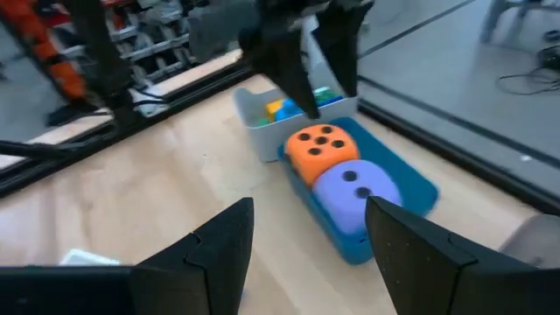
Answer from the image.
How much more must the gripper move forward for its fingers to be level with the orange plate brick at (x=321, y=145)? 9.9 inches
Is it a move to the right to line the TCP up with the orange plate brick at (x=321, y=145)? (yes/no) yes
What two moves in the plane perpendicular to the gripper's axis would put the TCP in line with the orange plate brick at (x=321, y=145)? right 1.6 inches, down 2.2 inches
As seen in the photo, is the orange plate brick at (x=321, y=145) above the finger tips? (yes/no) yes
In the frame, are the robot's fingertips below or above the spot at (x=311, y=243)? above
